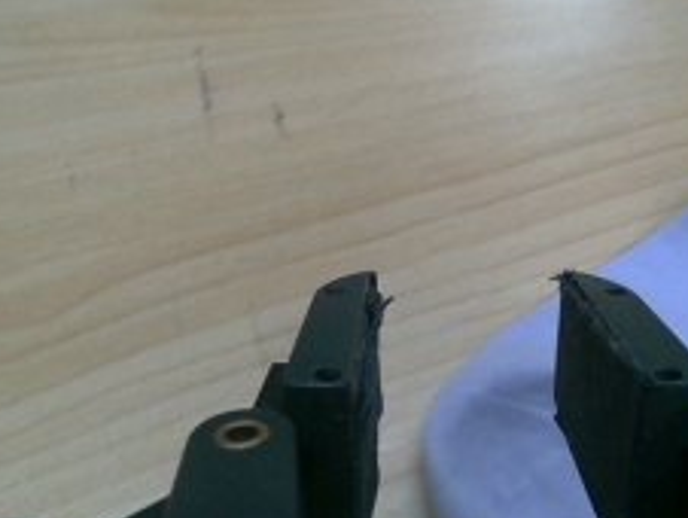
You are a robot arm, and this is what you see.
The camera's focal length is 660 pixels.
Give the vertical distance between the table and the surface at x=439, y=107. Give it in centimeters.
0.0 centimeters

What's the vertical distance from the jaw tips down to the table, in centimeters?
5.3 centimeters

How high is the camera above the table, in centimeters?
15.5 centimeters

